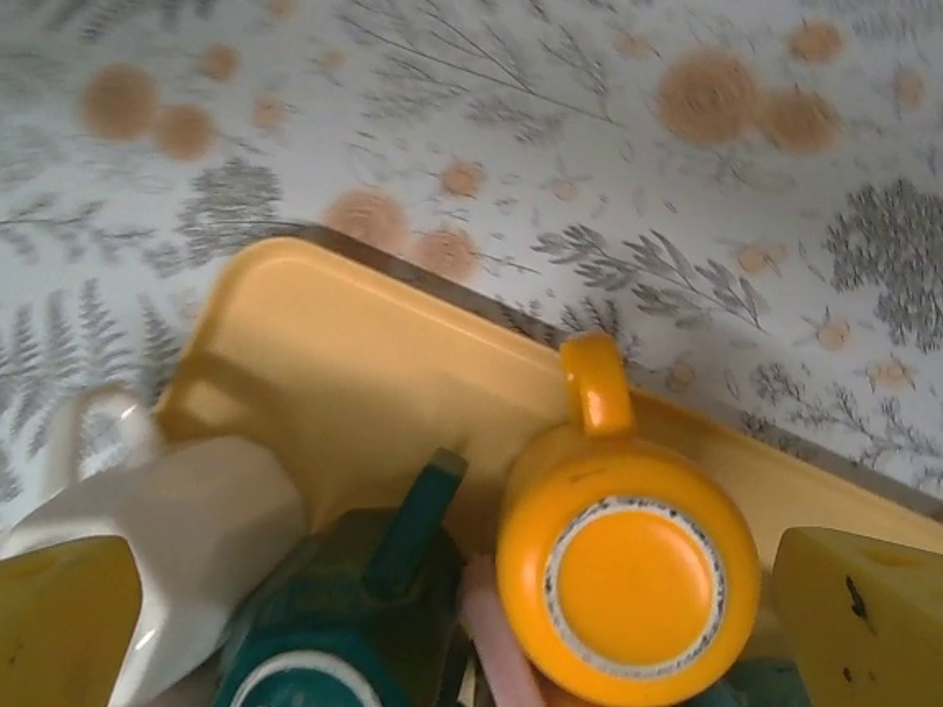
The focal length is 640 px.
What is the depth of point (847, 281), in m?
0.28
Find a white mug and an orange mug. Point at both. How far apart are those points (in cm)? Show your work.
White mug: at (164, 542), depth ~ 19.8 cm
Orange mug: at (632, 579), depth ~ 18.3 cm
Difference across the image ~ 14.1 cm
Depth difference = 19.8 - 18.3 = 1.5 cm
Straight-line distance = sqrt(difference across the image**2 + depth difference**2) = sqrt(14.1**2 + 1.5**2) = 14.2 cm
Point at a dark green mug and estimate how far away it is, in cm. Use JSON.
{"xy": [353, 622], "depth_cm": 18.7}
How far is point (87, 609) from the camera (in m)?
0.08
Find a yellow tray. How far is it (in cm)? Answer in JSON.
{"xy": [345, 366], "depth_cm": 29.7}
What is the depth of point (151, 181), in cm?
31.9
